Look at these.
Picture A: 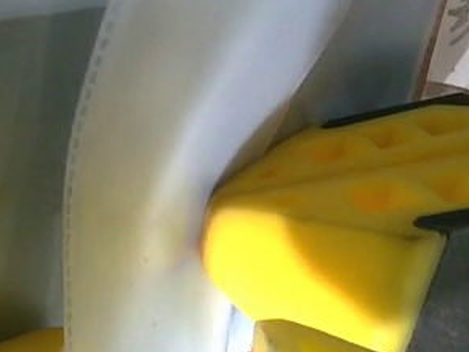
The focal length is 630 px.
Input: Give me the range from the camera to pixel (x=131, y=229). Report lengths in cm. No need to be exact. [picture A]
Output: 10
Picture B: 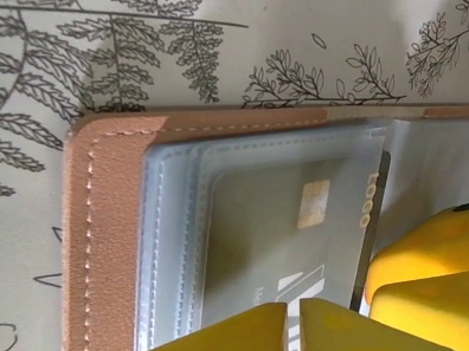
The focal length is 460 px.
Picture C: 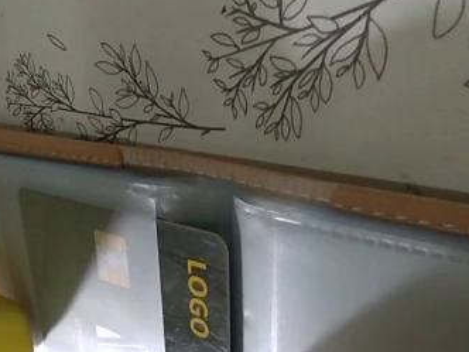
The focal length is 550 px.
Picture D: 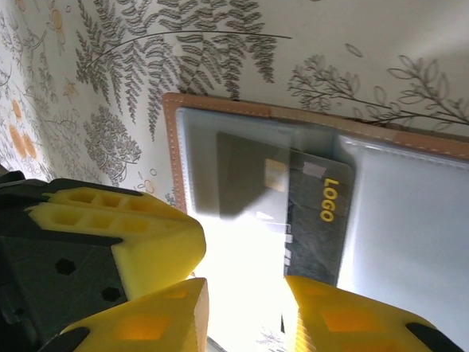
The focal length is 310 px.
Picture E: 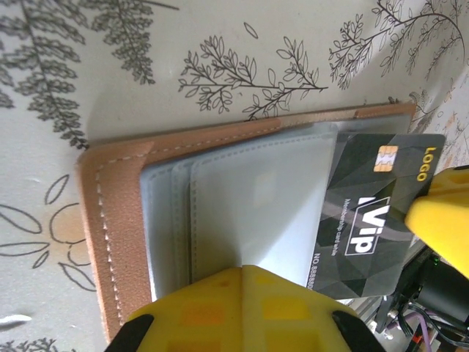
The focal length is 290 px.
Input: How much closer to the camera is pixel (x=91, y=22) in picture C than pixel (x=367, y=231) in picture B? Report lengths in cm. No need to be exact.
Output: 3
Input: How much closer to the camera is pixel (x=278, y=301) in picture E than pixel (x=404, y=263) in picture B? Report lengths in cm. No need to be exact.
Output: 6
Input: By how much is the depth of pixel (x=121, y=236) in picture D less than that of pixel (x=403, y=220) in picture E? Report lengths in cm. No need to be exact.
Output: 2
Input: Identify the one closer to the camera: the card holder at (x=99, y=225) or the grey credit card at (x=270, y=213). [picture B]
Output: card holder
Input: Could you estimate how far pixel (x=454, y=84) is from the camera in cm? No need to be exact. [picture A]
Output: 21
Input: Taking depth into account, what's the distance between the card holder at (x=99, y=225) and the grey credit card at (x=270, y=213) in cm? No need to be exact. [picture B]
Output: 4
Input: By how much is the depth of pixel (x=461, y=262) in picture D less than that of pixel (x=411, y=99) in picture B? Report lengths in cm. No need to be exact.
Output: 5
